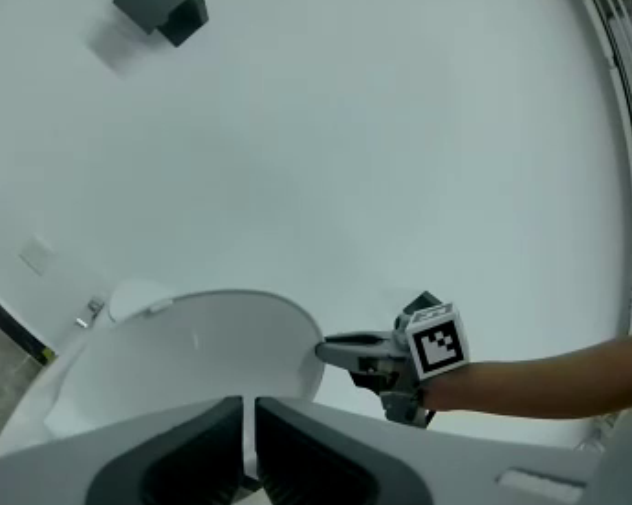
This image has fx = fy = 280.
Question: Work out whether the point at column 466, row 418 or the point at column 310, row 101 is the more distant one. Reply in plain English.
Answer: The point at column 466, row 418 is farther.

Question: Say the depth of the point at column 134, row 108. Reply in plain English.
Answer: I'd say 0.525 metres.

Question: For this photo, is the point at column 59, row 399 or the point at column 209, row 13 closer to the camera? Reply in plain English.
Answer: Looks like the point at column 59, row 399.

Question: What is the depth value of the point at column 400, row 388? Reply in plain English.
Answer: Looks like 0.349 metres.

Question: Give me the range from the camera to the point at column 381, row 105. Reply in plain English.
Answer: Maybe 0.712 metres.

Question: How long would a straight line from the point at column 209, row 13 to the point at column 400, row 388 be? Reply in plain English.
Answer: That's roughly 0.849 metres.

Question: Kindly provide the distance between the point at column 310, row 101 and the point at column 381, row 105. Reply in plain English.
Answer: Roughly 0.199 metres.

